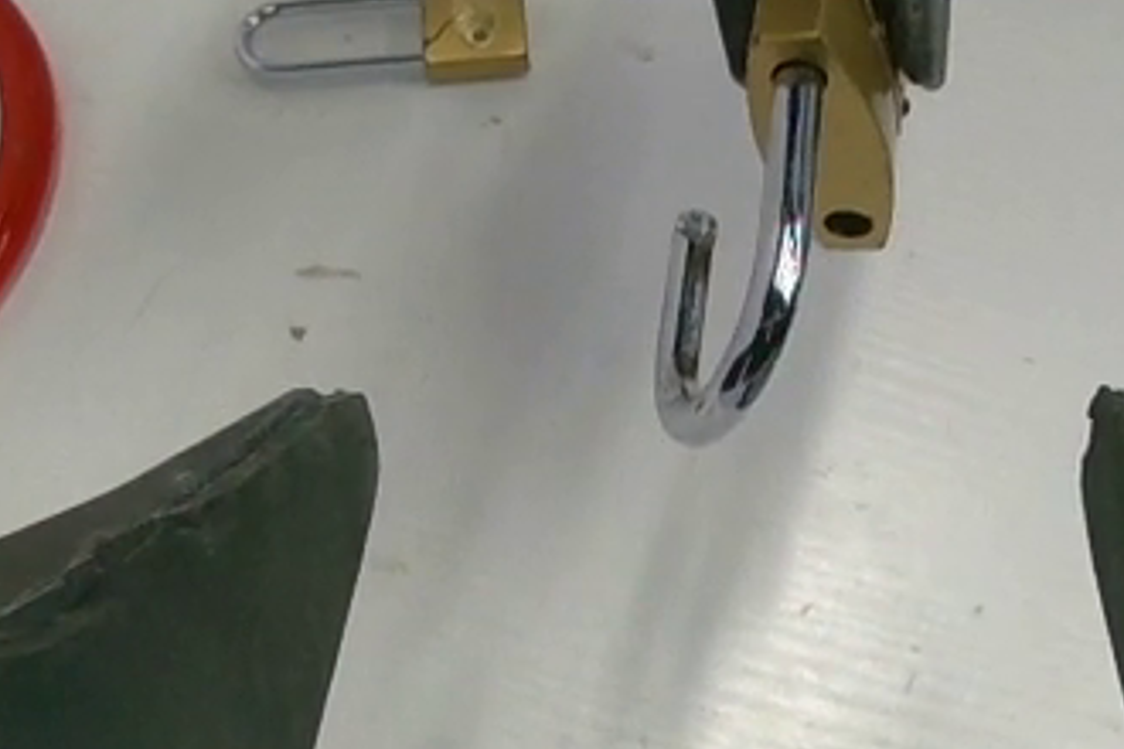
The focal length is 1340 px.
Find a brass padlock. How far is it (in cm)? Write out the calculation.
Pixel: (471, 11)
Edge pixels: (236, 45), (525, 22)
Size in pixels = sqrt((525 - 236)^2 + (45 - 22)^2) = 290 px
Real size ≈ 7.6 cm
Depth = focal length * real size / size in pixels = 1340 * 7.6 / 290 = 35.1 cm
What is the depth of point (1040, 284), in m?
0.32
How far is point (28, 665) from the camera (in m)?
0.08
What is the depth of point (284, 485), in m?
0.12
